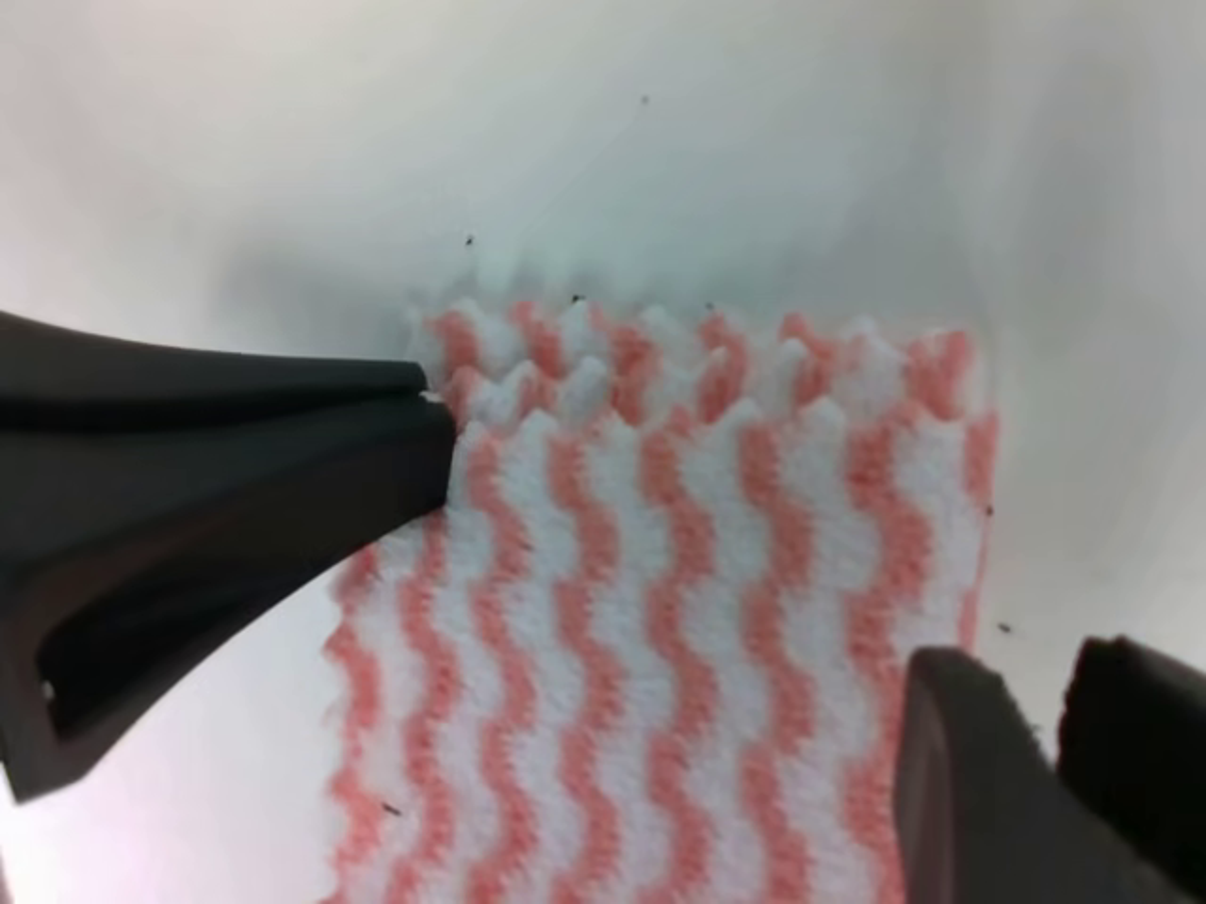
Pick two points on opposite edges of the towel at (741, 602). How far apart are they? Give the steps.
True span ≈ 8.9 cm
Opposite edges: (340, 602), (975, 602)
Span in the image = 975 - 340 = 635 px
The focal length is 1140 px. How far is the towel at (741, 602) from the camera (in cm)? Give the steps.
Depth = focal length × true span / span in the image = 1140 × 8.9 / 635 = 16.0 cm
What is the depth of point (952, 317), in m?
0.157
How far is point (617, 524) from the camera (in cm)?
15.0
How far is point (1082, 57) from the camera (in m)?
0.150
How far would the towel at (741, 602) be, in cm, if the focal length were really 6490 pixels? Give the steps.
Depth = focal length × true span / span in the image = 6490 × 8.9 / 635 = 91.0 cm
